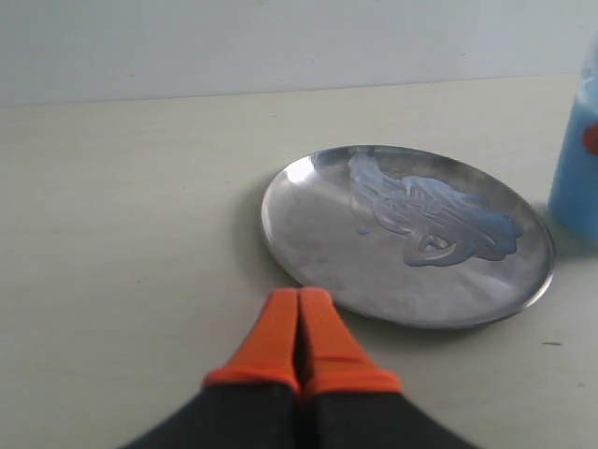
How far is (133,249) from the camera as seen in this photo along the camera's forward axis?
1.262ft

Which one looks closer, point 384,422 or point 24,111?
point 384,422

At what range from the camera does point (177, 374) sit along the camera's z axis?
29.1 cm

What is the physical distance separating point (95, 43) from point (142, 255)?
0.335m

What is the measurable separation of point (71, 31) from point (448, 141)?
0.477 metres

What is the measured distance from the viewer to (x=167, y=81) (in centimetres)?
62.8

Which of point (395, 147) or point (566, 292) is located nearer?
point (566, 292)

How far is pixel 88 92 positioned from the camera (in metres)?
0.607

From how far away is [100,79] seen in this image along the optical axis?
0.602m

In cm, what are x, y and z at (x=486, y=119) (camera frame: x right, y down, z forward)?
(25.6, -11.4, 62.8)

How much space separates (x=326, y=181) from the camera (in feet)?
1.540

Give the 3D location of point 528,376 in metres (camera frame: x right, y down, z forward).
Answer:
(0.149, 0.112, 0.300)

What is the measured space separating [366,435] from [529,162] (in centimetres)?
54.3

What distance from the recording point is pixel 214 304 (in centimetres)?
33.9

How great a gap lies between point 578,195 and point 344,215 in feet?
0.653

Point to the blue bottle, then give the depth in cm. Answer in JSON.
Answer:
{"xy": [578, 159], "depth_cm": 38.4}

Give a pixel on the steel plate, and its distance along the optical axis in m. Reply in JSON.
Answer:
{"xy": [318, 243], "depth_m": 0.393}

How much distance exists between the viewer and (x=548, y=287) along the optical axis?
36.8 cm

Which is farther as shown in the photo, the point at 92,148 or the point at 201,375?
the point at 92,148
